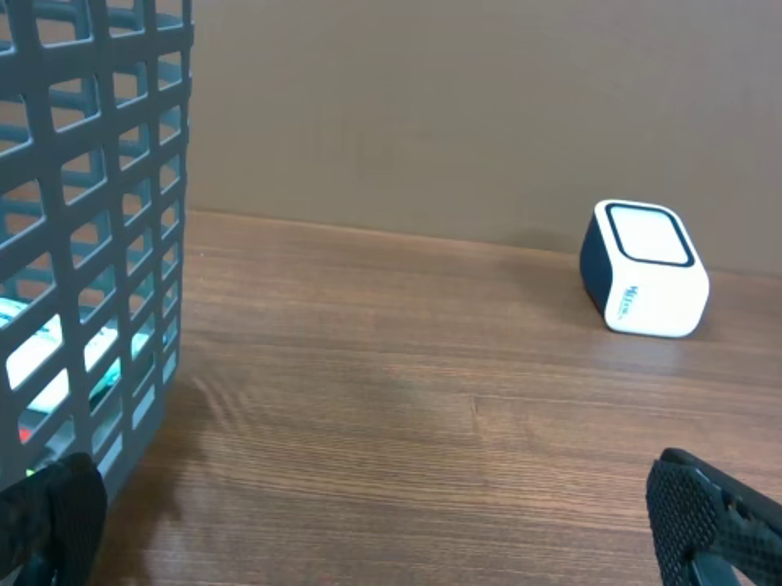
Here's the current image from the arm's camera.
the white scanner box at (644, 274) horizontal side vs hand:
right
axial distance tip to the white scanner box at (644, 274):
35.5 centimetres
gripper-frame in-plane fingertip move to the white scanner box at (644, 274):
right: 23.3 centimetres, down: 11.6 centimetres
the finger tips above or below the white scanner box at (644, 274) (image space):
below
